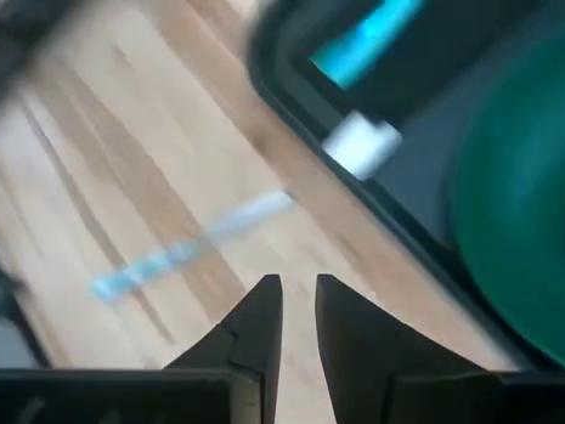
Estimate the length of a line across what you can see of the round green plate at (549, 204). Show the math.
Actual size ≈ 20.8 cm
Edges: (549, 41), (549, 355)
Apparent size = 355 - 41 = 314 px
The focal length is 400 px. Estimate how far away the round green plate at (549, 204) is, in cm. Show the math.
Depth = focal length * actual size / apparent size = 400 * 20.8 / 314 = 26.5 cm
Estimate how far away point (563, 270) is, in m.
0.271
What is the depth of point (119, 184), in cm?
41.1
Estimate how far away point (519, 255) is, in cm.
27.6
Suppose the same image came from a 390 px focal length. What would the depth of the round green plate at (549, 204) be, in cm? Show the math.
Depth = focal length * actual size / apparent size = 390 * 20.8 / 314 = 25.8 cm
